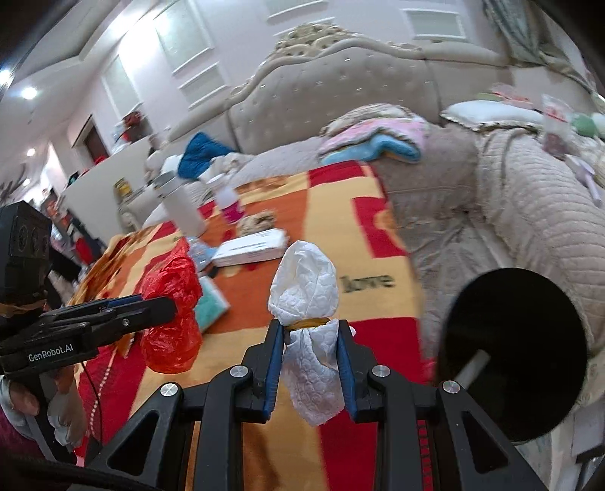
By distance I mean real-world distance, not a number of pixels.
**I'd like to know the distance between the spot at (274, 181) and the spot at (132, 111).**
Around 248.7 cm.

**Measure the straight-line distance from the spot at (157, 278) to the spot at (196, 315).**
Around 13.2 cm.

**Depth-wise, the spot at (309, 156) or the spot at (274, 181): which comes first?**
The spot at (274, 181).

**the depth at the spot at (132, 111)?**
Around 155.4 cm.

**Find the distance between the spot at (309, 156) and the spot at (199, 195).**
Around 76.1 cm.

